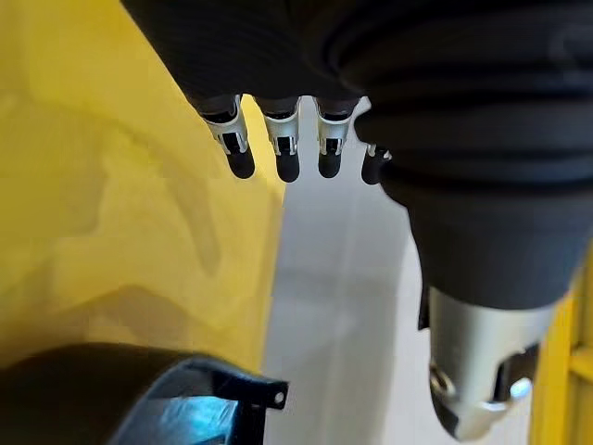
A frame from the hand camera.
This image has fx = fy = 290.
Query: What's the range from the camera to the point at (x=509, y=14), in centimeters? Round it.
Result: 4 centimeters
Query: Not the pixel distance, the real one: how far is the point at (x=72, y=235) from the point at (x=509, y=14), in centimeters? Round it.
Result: 18 centimeters
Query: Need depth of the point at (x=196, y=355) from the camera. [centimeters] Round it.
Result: 15 centimeters
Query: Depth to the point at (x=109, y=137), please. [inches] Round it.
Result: 6 inches
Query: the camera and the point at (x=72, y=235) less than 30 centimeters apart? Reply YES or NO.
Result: YES
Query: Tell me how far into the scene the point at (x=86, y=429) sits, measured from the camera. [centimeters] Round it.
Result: 9 centimeters
